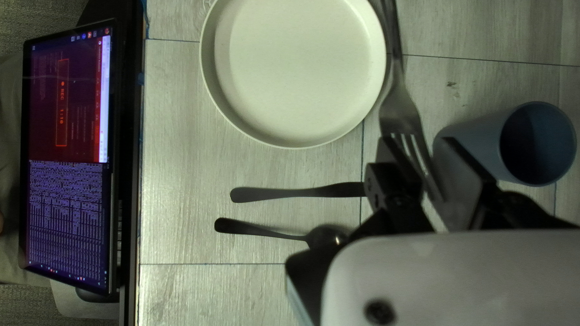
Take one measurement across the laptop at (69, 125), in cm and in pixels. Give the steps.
True size ≈ 35.9 cm
Endpoints: (69, 284), (70, 30)
Size in the image = √((70 - 69)² + (284 - 30)²) = 254 px
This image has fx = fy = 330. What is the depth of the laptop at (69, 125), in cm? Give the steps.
Depth = focal length · true size / size in the image = 330 · 35.9 / 254 = 46.6 cm
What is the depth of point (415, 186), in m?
0.122
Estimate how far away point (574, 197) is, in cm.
50.5
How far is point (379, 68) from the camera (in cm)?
45.3
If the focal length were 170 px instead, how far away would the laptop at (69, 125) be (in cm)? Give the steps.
Depth = focal length · true size / size in the image = 170 · 35.9 / 254 = 24.0 cm
